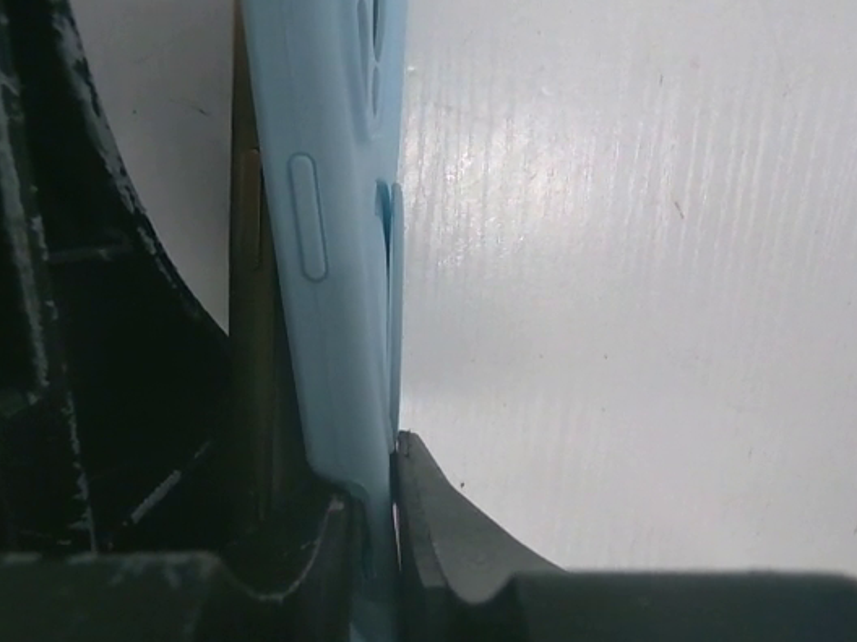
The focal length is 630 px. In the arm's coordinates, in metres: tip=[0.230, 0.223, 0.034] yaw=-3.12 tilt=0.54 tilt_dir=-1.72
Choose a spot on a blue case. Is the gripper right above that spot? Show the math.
Blue case: pixel (346, 391)
Where the gripper would land: (373, 442)
Gap right in the image ≈ -0.007 m
Gap up in the image ≈ 0.026 m
Image right, in the arm's axes = (cos(yaw), sin(yaw)) = (cos(-3.12), sin(-3.12)) = (-1.000, -0.022)
Image up, in the arm's axes = (-sin(yaw), cos(yaw)) = (0.022, -1.000)
Move = gap right × image right + gap up × image up = -0.007 × (-1.000, -0.022) + 0.026 × (0.022, -1.000) = (0.008, -0.026) m
New position = tip + move = (0.230, 0.223) + (0.008, -0.026) = (0.238, 0.197) m
Distance to move = √(0.008² + (-0.026)²) = 0.027 m
Lined up (within 0.02 m)? 0.027 ≥ 0.02, so no
